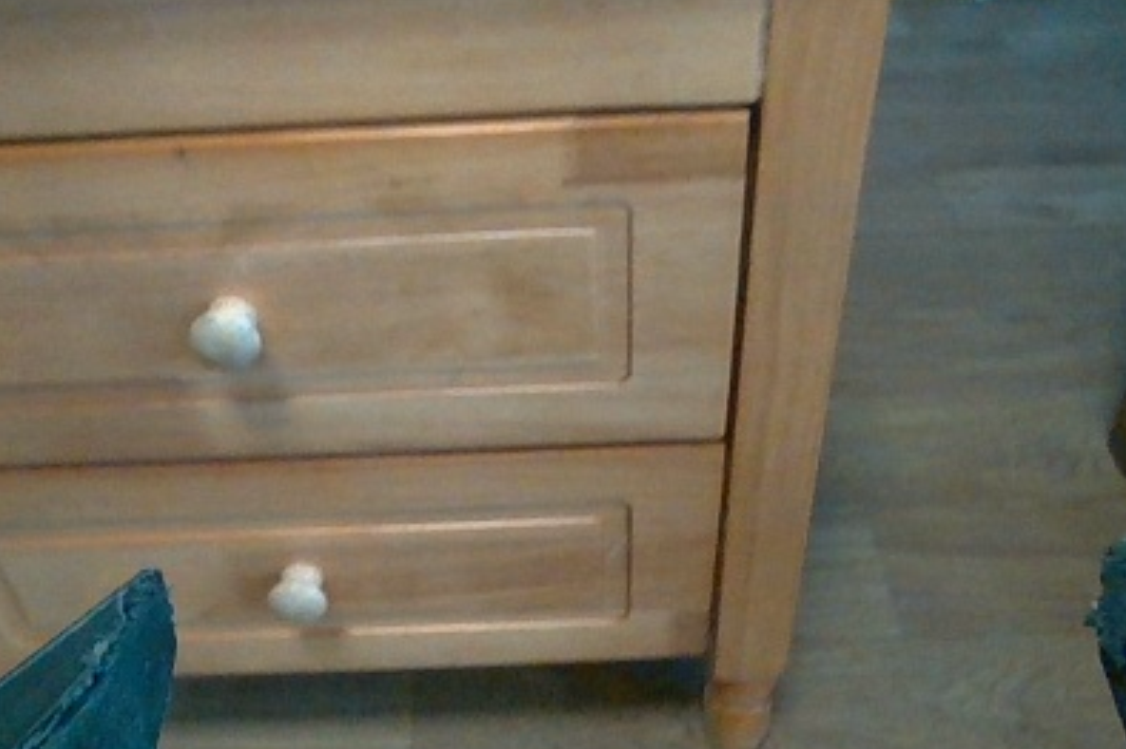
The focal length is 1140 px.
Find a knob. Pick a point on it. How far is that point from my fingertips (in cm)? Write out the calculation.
Where the fingertips would meet: pixel (609, 599), depth ~ 10.0 cm
Knob: pixel (223, 337), depth ~ 40.9 cm
Ahead = object depth - fingertip depth = 40.9 - 10.0 = 30.9 cm
Right of the fingertips ~ -11.5 cm
Down from the fingertips ~ -2.5 cm
Straight-line distance = sqrt(ahead**2 + right**2 + down**2) = sqrt(30.9**2 + (-11.5)**2 + (-2.5)**2) = 33.1 cm
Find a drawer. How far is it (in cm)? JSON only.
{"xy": [565, 556], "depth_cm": 50.5}
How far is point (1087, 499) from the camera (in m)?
0.755
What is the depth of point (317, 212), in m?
0.388
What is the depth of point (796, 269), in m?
0.404
